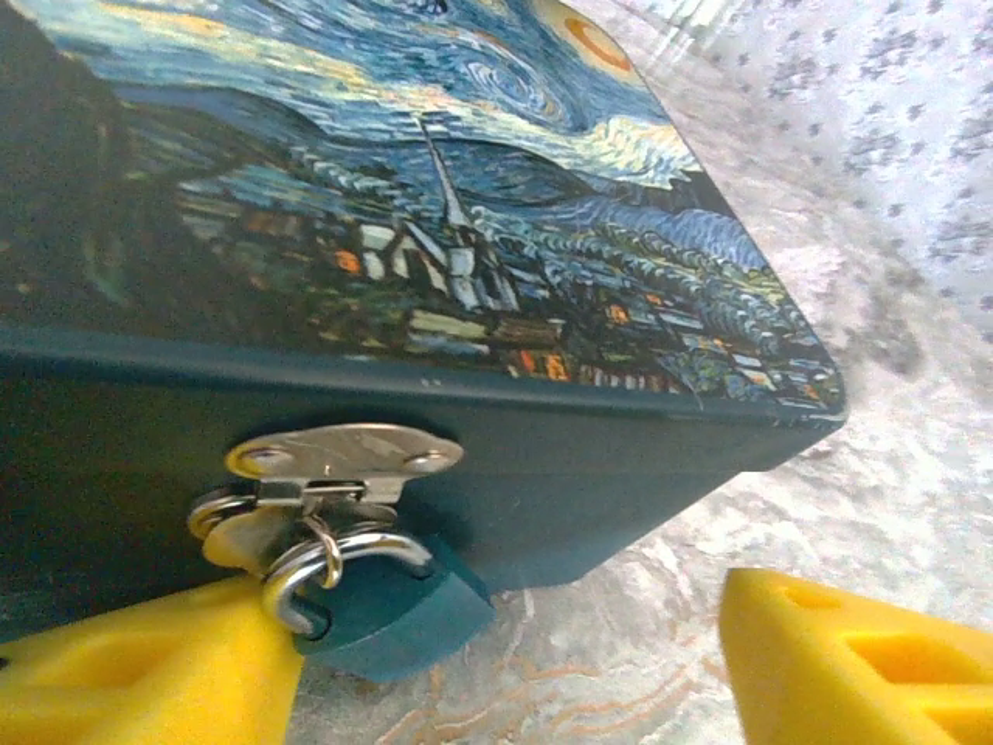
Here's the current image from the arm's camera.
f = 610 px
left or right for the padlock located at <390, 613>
Left.
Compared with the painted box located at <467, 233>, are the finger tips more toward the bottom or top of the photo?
Bottom.
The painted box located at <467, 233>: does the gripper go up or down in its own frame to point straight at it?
Up.
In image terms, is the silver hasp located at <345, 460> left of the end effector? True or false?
True.
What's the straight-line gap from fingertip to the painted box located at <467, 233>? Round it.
6 centimeters.
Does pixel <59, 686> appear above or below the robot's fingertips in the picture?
Below.
